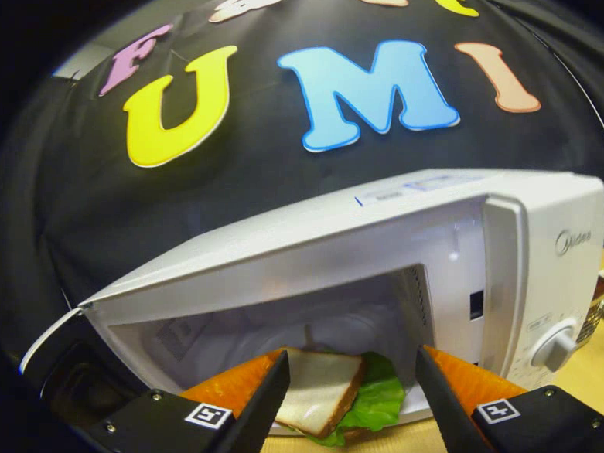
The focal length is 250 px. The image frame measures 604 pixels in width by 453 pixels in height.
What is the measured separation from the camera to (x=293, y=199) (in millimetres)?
454

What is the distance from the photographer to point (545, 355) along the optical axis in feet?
0.235

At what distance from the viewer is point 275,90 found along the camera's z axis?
1.436ft

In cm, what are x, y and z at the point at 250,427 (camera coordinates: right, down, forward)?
(-2.6, 8.6, 6.5)

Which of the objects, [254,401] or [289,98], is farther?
[289,98]

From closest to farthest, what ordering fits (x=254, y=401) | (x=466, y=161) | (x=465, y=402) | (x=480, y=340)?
(x=465, y=402) < (x=254, y=401) < (x=480, y=340) < (x=466, y=161)

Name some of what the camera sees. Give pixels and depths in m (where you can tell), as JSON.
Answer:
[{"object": "open microwave", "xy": [534, 245], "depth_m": 0.069}, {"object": "sandwich", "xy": [332, 396]}, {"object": "control knob", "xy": [554, 347]}]

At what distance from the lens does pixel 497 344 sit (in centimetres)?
9.6

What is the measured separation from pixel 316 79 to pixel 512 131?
0.452m

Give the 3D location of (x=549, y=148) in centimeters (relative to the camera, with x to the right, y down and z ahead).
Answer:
(59.1, -25.4, 35.8)

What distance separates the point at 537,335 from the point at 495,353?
0.108 ft

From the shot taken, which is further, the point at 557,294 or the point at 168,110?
the point at 168,110

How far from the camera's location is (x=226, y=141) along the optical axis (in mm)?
457

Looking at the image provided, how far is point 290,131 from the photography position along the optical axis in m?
0.443

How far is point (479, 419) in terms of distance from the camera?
43 mm

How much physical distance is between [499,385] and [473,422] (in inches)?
1.28

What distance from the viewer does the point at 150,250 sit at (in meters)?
0.508

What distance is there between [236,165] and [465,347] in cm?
47.0
